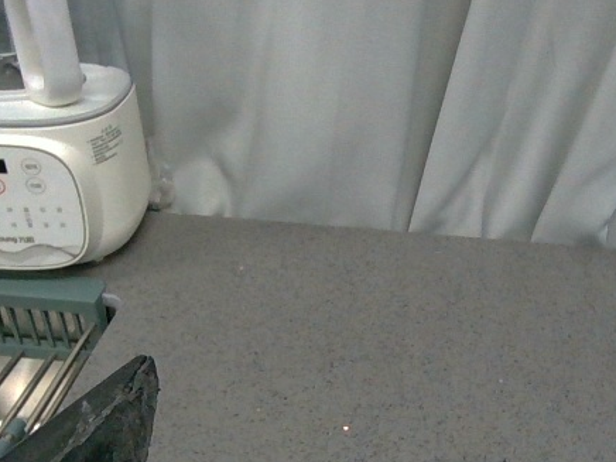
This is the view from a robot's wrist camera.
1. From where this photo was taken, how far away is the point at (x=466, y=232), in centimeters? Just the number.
72.4
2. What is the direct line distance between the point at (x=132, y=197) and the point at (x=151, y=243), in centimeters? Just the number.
6.7
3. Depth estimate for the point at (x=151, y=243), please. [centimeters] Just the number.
67.6
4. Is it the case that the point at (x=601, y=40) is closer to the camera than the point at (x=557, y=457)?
No
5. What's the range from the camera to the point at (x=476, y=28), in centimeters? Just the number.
58.6
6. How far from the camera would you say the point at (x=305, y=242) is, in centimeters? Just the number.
69.1
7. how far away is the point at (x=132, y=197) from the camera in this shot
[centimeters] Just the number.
63.6
